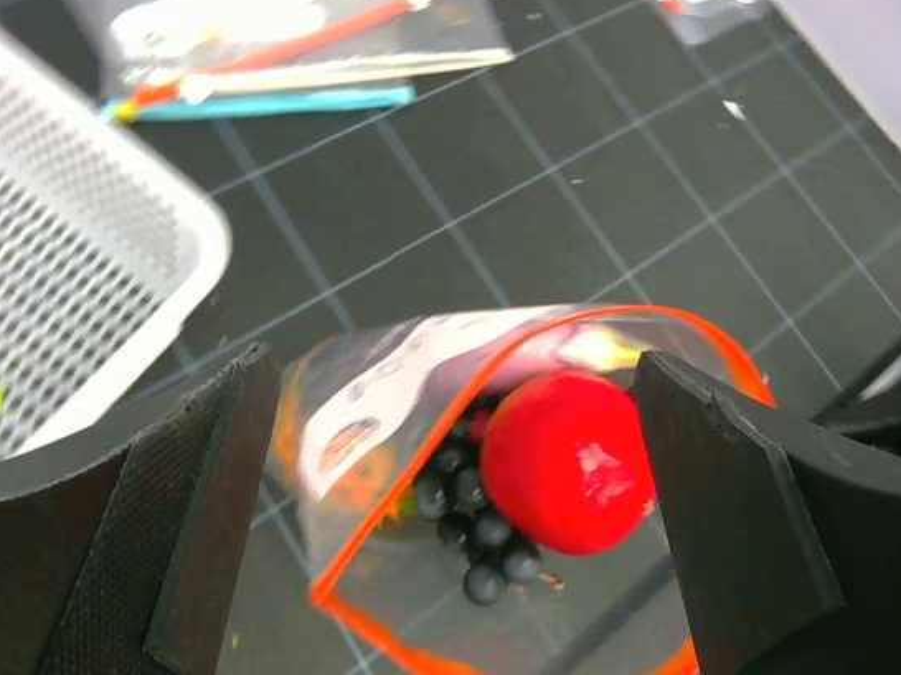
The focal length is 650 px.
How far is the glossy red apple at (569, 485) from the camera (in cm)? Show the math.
True size ≈ 7.4 cm
Edges: (544, 376), (585, 554)
Apparent size = sqrt((585 - 544)^2 + (554 - 376)^2) = 183 px
Distance from the camera = focal length * true size / apparent size = 650 * 7.4 / 183 = 26.3 cm
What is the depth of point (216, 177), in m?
0.476
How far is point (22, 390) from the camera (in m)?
0.396
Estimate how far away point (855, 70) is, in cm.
67.1
